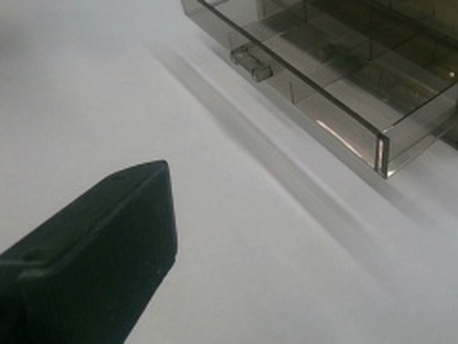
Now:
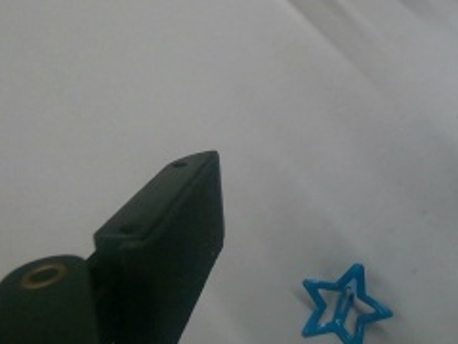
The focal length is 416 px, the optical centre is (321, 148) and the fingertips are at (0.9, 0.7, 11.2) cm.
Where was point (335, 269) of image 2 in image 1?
out of view
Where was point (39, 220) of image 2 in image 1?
out of view
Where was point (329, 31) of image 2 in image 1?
[338, 235]
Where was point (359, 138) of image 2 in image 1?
[366, 332]
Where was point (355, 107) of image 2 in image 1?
[362, 302]
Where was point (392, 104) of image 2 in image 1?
[394, 298]
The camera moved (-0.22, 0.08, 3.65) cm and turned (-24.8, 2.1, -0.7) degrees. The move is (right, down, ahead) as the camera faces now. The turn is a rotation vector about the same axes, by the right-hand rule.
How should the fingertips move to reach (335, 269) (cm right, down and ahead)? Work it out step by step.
Match in image 1: out of view, so can't triangulate
Depth ≈ 15.3 cm
Right of the camera = (x − centre x) × depth ÷ focal length = (335 − 321) × 15.3 ÷ 416 = 0.5 cm
Down from the camera = (y − centre y) × depth ÷ focal length = (269 − 148) × 15.3 ÷ 416 = 4.5 cm
Offset = (right, down, depth) − fingertips = (0.5, 4.5, 15.3) − (0.9, 0.7, 11.2) = (-0.4, 3.8, 4.1) cm
Between the fingers? no
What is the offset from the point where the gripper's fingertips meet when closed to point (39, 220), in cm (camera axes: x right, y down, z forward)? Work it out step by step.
Match in image 1: out of view, so can't triangulate
Depth ≈ 15.3 cm
Right of the camera = (x − centre x) × depth ÷ focal length = (39 − 321) × 15.3 ÷ 416 = -10.4 cm
Down from the camera = (y − centre y) × depth ÷ focal length = (220 − 148) × 15.3 ÷ 416 = 2.6 cm
Offset = (right, down, depth) − fingertips = (-10.4, 2.6, 15.3) − (0.9, 0.7, 11.2) = (-11.3, 1.9, 4.1) cm
Between the fingers? no
